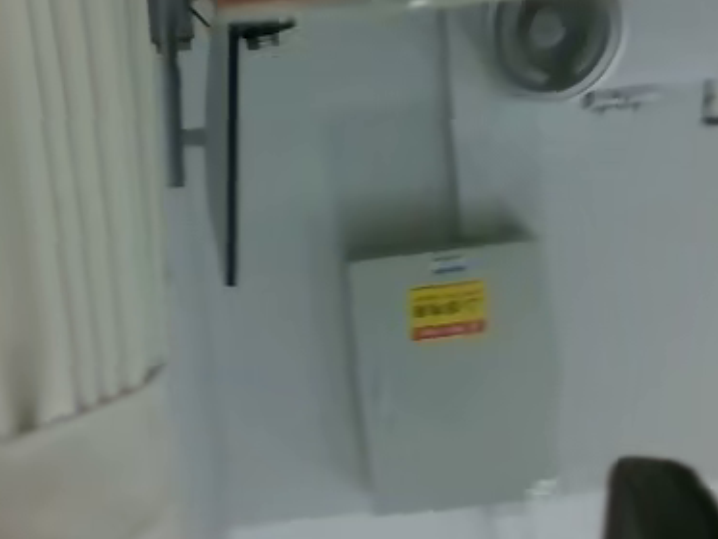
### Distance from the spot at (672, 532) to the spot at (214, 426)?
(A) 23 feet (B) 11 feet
B

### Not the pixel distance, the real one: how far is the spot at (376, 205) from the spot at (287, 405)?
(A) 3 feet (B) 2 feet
B

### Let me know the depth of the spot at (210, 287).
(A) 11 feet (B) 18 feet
A

